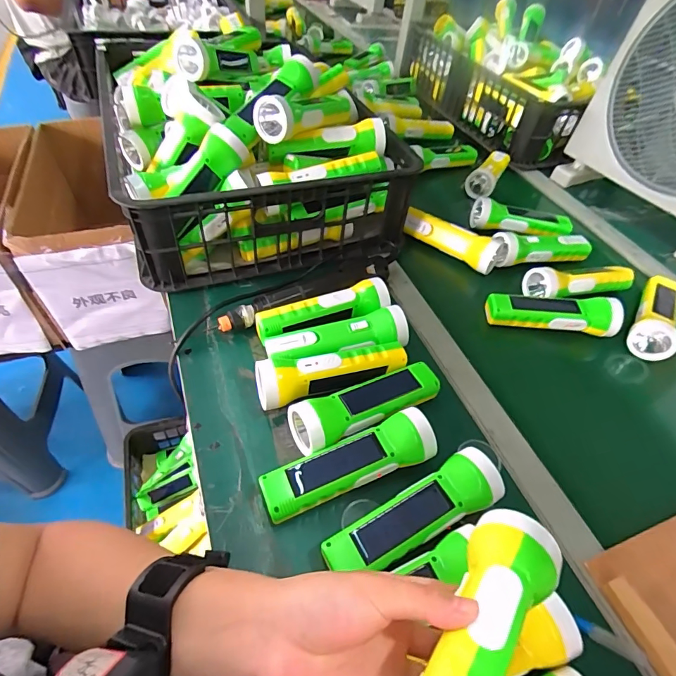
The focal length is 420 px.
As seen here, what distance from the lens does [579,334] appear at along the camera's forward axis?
0.618 metres

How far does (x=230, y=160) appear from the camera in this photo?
0.515 m

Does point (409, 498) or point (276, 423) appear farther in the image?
point (276, 423)

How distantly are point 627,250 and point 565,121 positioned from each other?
1.084 ft

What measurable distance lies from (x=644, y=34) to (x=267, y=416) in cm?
89.5

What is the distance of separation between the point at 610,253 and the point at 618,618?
0.590 m

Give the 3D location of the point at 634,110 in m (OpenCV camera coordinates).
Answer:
(0.543, -0.418, 0.766)

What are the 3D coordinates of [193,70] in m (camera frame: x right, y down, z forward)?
(-0.222, -0.411, 0.641)

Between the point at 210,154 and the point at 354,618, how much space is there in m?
0.493

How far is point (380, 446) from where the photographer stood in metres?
0.409

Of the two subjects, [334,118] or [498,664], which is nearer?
[498,664]

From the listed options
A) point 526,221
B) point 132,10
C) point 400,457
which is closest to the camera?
point 400,457

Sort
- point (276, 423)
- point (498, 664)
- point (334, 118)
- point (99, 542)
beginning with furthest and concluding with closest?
point (334, 118) > point (276, 423) > point (99, 542) > point (498, 664)

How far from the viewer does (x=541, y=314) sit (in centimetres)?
57.3

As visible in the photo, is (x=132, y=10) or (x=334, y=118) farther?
(x=132, y=10)

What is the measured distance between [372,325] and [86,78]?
85.1cm

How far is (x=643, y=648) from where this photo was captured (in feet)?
1.093

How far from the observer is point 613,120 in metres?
0.801

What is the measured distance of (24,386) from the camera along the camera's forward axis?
1.267 metres

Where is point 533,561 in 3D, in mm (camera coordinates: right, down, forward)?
(114, 131, 245)

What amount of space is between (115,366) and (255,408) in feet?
1.957

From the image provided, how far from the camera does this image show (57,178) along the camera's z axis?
0.940 m

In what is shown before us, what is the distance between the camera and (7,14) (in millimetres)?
1329
